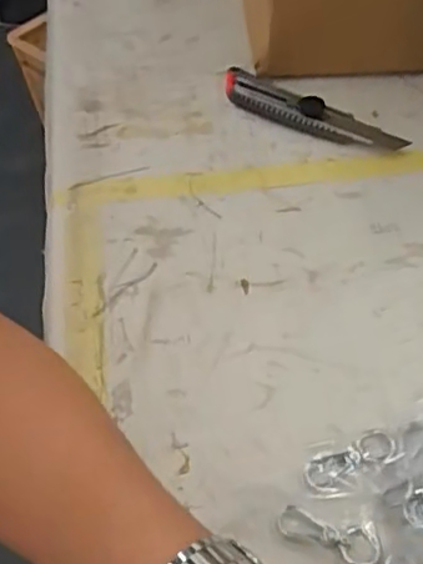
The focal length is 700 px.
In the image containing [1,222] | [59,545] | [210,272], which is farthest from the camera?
[1,222]

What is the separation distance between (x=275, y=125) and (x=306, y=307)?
189 millimetres

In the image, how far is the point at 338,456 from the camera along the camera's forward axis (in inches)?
15.51

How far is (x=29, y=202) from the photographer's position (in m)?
1.676

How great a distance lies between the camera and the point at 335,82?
0.615 m

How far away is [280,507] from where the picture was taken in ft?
1.248

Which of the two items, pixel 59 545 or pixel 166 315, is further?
pixel 166 315

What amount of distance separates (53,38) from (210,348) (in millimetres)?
370

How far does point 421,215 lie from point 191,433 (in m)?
0.244

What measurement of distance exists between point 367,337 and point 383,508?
117 mm

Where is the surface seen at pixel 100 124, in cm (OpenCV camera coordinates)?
(-9.0, -13.0, 59.2)

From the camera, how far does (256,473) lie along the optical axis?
39.4 centimetres

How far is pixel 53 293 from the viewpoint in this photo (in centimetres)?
48.7

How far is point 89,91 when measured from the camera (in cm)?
62.1

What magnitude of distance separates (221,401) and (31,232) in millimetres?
1354

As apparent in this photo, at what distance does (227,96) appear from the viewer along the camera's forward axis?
60.7 cm

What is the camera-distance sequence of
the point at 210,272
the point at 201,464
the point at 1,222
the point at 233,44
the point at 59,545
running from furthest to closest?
1. the point at 1,222
2. the point at 233,44
3. the point at 210,272
4. the point at 201,464
5. the point at 59,545

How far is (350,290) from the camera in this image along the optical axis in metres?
0.480

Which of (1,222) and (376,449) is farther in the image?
(1,222)

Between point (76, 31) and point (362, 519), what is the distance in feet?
1.698

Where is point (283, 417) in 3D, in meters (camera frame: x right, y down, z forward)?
(0.044, 0.081, 0.416)

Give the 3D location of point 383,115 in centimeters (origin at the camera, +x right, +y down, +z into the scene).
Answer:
(15.2, -14.7, 60.2)

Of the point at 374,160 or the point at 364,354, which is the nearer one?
the point at 364,354
